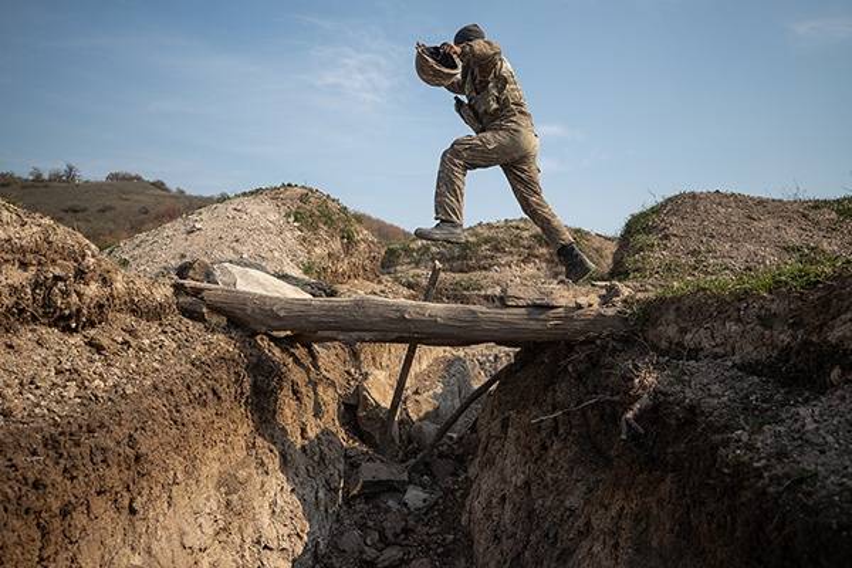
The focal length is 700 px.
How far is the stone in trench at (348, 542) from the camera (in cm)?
586.7
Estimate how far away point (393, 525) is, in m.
6.125
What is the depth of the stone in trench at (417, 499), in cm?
641.8
